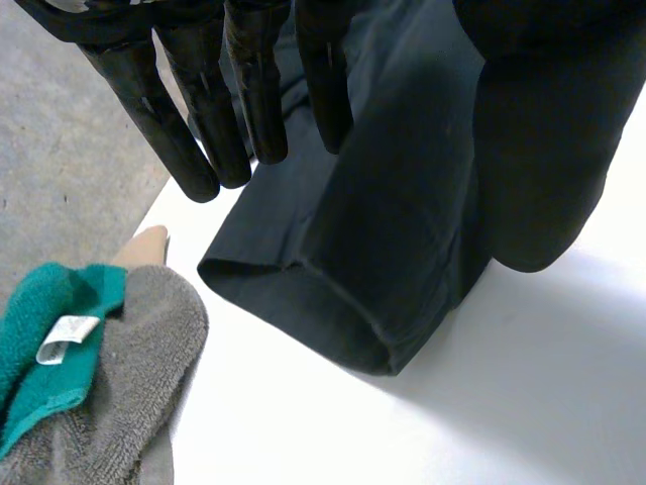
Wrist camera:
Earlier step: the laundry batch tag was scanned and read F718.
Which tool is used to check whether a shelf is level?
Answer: A spirit level
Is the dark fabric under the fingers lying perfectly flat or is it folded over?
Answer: It is folded over.
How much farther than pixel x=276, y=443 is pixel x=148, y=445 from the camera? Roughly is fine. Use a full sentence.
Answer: Relative to pixel x=276, y=443, pixel x=148, y=445 is further back by 0.04 m.
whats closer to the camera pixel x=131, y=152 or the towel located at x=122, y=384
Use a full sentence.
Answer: Between pixel x=131, y=152 and the towel located at x=122, y=384, the one closer to the camera is the towel located at x=122, y=384.
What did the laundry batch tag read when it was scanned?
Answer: The laundry batch tag read F718.
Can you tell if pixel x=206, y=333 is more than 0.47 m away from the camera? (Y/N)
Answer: N.
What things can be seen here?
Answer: Black gripper fingers, dark fabric, grey cloth, teal cloth, white surface, grey floor
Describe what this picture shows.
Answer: Black robot fingers reach over a dark piece of fabric on a white surface, with other cloths off to the side.
